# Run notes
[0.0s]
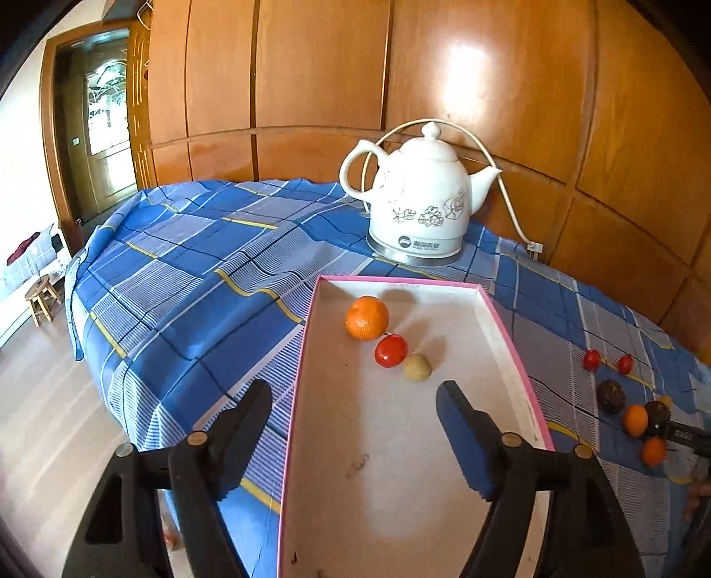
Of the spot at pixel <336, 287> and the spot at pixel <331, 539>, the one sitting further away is the spot at pixel <336, 287>.
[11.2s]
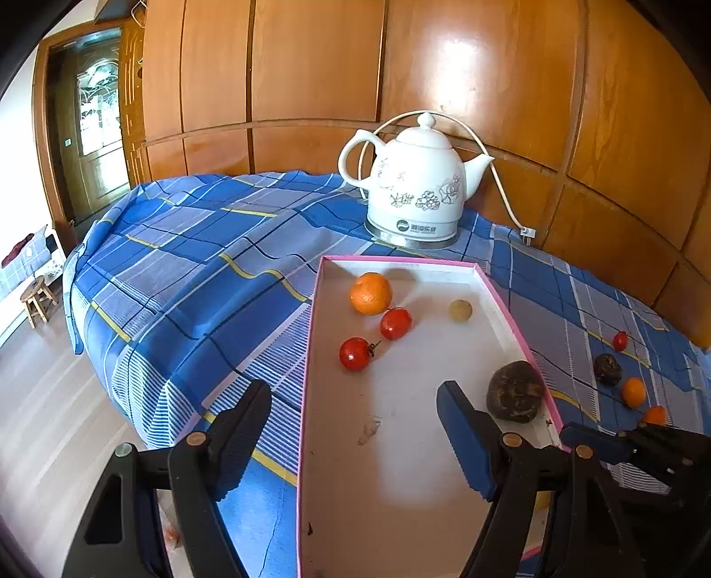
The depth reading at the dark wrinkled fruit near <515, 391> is 18 cm.
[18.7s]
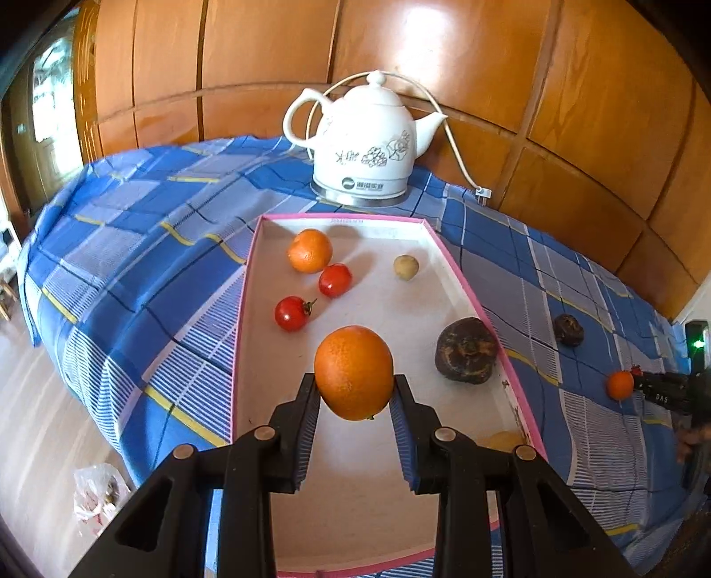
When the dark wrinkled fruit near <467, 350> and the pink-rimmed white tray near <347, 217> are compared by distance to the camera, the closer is the dark wrinkled fruit.
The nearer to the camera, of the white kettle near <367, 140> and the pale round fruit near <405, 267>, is the pale round fruit.
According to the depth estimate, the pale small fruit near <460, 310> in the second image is 26 cm from the camera.
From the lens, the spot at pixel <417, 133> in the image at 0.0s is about 45 cm away.
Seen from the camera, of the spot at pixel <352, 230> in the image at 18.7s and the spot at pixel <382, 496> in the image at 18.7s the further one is the spot at pixel <352, 230> in the image at 18.7s.
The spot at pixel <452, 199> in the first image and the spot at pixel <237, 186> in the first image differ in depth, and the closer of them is the spot at pixel <452, 199> in the first image.
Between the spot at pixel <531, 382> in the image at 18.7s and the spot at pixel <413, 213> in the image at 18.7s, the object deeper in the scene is the spot at pixel <413, 213> in the image at 18.7s.
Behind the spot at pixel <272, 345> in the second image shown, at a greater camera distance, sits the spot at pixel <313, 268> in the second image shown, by 9 cm.
